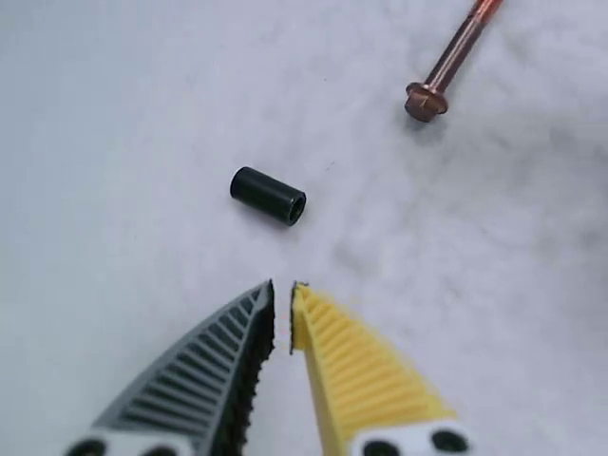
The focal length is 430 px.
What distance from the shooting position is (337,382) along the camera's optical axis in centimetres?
9.2

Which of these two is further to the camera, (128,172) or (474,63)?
(128,172)

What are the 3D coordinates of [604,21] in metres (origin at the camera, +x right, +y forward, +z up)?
(0.128, 0.182, 0.088)

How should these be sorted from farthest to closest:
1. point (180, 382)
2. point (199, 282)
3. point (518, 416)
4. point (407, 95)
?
point (199, 282) → point (407, 95) → point (518, 416) → point (180, 382)

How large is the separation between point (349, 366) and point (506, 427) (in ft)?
0.396

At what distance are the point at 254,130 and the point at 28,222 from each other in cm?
16.3

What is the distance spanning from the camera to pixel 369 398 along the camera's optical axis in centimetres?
8.7

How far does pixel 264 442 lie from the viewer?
0.208m

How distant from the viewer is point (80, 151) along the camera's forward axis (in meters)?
0.264

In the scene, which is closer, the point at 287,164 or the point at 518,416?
the point at 518,416

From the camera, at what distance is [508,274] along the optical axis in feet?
0.601

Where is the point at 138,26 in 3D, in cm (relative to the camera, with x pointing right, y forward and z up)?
(-10.0, 25.7, 12.0)

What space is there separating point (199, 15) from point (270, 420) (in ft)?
0.723

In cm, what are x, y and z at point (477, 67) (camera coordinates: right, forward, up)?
(7.8, 19.5, 7.2)

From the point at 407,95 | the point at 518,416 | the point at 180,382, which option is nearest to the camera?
the point at 180,382

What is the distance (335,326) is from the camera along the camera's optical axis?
0.357ft

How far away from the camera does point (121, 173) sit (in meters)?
0.252

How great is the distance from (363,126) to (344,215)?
0.044 metres

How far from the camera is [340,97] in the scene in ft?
0.701

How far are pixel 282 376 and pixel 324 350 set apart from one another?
11.7 centimetres

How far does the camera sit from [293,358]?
208mm

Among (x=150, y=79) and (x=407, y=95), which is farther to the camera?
(x=150, y=79)

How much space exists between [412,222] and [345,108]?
66mm
